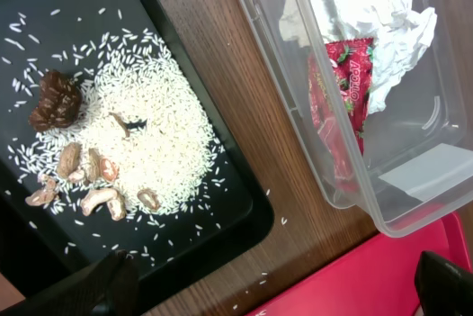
Question: Distance the end effector must still advance to draw level with the red wrapper located at <349, 52> (metres)? Just the number.
Answer: 0.198

Question: Distance the end effector must still advance to draw level with the black tray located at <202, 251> (metres)? Just the number.
Answer: 0.138

Question: From the wrist camera's point of view, how high or low is the red wrapper located at <349, 52> relative to the gripper's aim (metres)? Just the number. Count up as positive.
Answer: 0.047

Question: How far left or right of the fingertips is the red wrapper located at <349, 52> (metres)? Just the number. Positive means right.
Answer: 0.063

Question: Please say whether the black tray lies to the right of the robot's hand. Answer yes or no.
Answer: no

